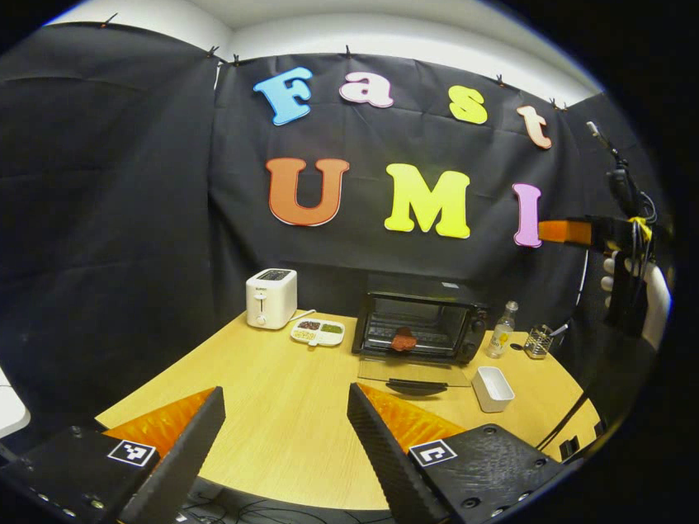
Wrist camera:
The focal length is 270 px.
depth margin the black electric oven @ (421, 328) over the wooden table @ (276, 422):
0.400 meters
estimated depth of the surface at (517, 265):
0.919 meters
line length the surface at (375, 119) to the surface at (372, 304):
0.809 meters
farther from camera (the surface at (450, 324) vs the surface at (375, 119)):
the surface at (375, 119)
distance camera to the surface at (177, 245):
0.764 meters
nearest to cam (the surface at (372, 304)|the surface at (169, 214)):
the surface at (372, 304)
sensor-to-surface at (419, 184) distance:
0.930 meters
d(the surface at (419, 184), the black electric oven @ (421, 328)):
0.574 meters
